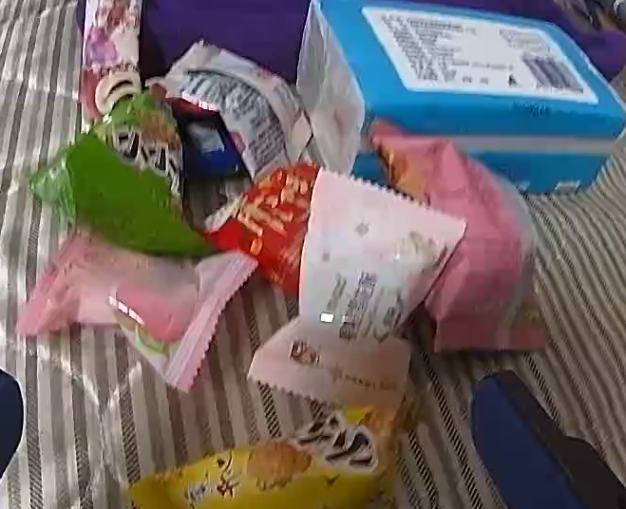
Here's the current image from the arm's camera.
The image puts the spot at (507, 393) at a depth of 10 cm.
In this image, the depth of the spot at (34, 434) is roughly 17 cm.
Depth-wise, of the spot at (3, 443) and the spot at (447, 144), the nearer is the spot at (3, 443).
